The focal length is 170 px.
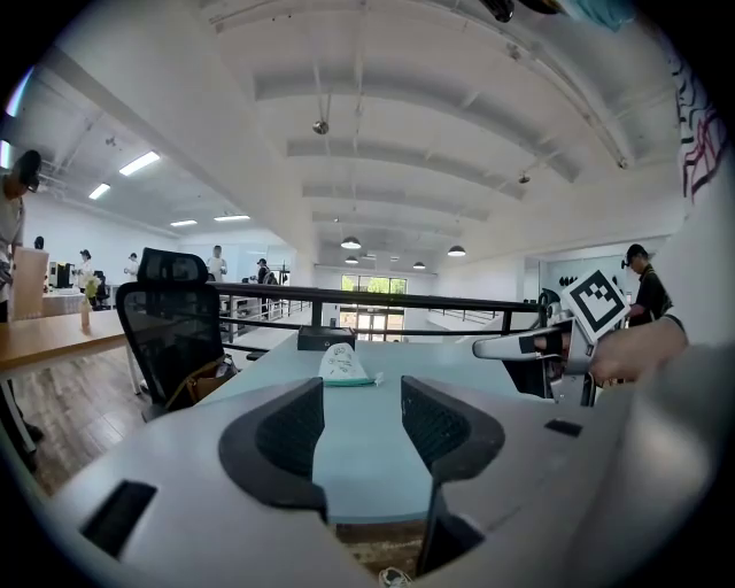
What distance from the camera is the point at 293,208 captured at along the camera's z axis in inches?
160.53

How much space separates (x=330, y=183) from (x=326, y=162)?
2.493 ft

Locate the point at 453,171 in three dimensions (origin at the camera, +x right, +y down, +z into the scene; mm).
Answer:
(1973, -2832, 3256)

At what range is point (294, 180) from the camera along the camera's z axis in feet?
11.98

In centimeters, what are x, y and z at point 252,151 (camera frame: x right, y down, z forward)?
(-176.0, -221.2, 191.4)

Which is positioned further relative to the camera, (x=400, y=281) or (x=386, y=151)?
(x=400, y=281)

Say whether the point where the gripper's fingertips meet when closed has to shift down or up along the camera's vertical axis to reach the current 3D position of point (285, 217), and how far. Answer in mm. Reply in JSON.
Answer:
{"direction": "up", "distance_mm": 1930}

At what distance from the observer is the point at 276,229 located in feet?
11.39

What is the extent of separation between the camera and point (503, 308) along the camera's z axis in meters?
1.12

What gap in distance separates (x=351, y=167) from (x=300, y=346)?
166.03 inches

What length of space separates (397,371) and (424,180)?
4.69 m

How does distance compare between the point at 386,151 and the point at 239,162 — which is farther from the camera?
the point at 386,151

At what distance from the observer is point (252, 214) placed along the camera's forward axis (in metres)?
2.47

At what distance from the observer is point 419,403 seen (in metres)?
0.07

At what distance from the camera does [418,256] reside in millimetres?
6711

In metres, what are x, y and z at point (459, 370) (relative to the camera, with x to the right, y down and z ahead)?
(0.352, 0.287, 0.583)

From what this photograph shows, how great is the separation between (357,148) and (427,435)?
167.16 inches

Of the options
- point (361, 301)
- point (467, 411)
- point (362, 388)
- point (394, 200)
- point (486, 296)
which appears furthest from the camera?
point (486, 296)

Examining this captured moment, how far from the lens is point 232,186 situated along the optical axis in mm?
1777

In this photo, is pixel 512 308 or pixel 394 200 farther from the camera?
pixel 394 200

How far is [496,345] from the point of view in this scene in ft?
0.60

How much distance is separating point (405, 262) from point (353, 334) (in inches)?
249.16

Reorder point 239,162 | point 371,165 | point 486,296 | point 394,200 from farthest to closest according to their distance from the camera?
point 486,296
point 394,200
point 371,165
point 239,162

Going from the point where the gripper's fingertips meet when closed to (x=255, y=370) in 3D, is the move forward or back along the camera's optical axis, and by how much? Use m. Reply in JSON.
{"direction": "forward", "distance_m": 0.361}

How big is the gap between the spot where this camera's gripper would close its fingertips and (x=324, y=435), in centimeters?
28.1

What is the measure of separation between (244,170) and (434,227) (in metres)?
5.52

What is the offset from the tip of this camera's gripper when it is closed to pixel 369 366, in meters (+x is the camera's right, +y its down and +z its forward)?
(0.000, 0.207, 0.490)
